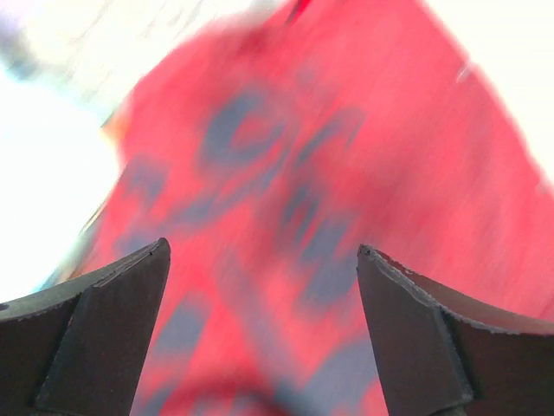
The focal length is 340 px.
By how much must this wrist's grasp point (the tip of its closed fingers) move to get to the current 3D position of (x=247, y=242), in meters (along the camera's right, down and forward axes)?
(-0.018, 0.009, 0.137)

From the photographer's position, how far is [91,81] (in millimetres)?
404

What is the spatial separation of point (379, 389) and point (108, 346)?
10.06 inches

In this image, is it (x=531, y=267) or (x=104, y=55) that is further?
(x=104, y=55)

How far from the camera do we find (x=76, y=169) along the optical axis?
323mm

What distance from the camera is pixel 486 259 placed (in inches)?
11.84

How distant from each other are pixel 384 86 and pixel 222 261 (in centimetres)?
21.5

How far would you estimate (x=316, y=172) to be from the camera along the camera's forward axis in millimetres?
297

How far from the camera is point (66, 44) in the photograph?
408 millimetres

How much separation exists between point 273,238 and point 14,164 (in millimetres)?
249

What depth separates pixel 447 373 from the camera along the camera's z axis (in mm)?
71

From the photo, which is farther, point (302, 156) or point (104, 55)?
point (104, 55)

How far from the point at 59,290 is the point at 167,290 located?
0.670ft

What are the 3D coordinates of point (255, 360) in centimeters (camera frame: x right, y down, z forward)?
(-1.7, 12.6, 28.4)

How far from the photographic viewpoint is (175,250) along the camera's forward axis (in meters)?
0.29

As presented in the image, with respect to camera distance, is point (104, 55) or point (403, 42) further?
point (104, 55)

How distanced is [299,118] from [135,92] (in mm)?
144

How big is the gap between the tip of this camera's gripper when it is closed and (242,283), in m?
0.14

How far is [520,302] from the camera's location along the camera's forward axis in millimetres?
297

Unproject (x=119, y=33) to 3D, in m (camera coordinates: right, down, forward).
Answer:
(-0.190, -0.214, 0.406)

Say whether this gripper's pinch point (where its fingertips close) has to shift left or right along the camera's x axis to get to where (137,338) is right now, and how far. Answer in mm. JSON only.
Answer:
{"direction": "left", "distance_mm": 42}

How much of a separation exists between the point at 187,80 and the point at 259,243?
0.15 meters

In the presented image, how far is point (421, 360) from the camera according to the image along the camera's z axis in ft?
0.27

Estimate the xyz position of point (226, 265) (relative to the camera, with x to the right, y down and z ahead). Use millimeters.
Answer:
(-41, 46, 285)

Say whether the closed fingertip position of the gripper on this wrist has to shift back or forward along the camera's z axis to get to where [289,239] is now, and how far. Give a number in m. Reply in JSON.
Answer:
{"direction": "forward", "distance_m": 0.140}
